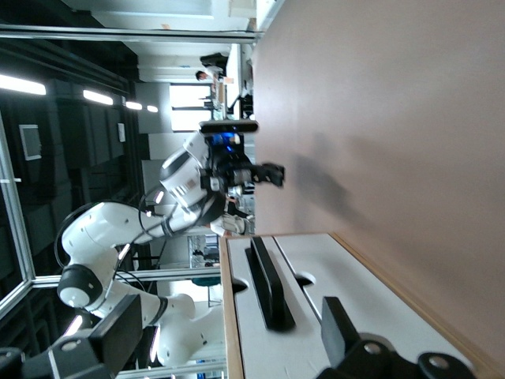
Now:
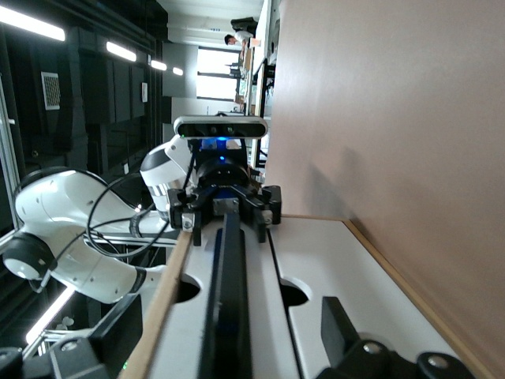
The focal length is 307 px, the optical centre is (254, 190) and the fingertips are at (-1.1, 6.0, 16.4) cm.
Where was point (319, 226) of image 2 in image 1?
[312, 238]
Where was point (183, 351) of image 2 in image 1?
[252, 314]
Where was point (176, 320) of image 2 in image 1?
[241, 301]
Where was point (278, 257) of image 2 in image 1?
[289, 262]
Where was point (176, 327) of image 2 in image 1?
[241, 304]
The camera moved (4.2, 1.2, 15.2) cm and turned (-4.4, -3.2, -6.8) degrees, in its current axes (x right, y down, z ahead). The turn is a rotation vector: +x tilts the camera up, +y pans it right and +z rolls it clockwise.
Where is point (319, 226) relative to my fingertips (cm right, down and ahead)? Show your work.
Match in image 1: (312, 238)
Lens distortion: small
Corrected for the turn = (312, 238) rotated by (4.4, 3.2, 6.8) degrees = (325, 222)
Shift in x = 325 - 319 = 6 px, too small to triangulate
Depth ≈ 37.8 cm
Right of the camera = (x - centre x) × depth / focal length = (319 - 254) × 37.8 / 307 = 8.0 cm
Down from the camera = (y - centre y) × depth / focal length = (226 - 190) × 37.8 / 307 = 4.4 cm
From the fingertips = (right, down, depth) - fingertips = (8.0, 4.4, 37.8) - (-1.1, 6.0, 16.4) = (9.1, -1.6, 21.4) cm
Between the fingers? no
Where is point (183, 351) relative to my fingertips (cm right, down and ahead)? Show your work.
Match in image 1: (252, 314)
Lens distortion: small
Corrected for the turn = (252, 314) rotated by (4.4, 3.2, 6.8) degrees = (256, 287)
Shift in x = 256 - 183 = 73 px
Pixels from centre = 256 - 254 = 2 px
Depth = (focal length × move right - pixels from centre × move ahead) / shift = (307 × 4.2 - 2 × 15.2) / 73 = (1289.4 - 30.4) / 73 = 1259 / 73 = 17.2 cm
Right of the camera ≈ -4.1 cm
Down from the camera ≈ 9.1 cm
From the fingertips = (right, down, depth) - fingertips = (-4.1, 9.1, 17.2) - (-1.1, 6.0, 16.4) = (-3.0, 3.1, 0.8) cm
Between the fingers? no
